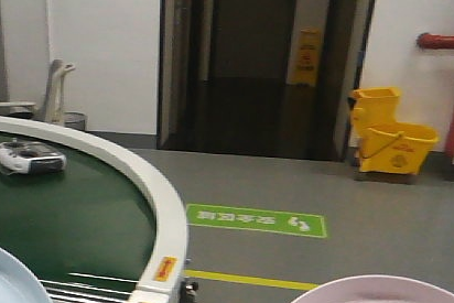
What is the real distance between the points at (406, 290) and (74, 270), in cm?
70.4
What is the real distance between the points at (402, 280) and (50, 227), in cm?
88.0
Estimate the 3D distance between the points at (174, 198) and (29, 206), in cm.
33.9
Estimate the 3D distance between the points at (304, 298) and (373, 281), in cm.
4.9
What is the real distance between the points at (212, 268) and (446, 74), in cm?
304.6
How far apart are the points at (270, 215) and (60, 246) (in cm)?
205.0
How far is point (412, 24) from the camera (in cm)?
321.0
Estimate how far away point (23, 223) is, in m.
1.183
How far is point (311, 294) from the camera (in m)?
0.385
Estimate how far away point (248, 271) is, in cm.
242.5
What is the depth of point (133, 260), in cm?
103.3
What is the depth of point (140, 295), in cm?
95.0
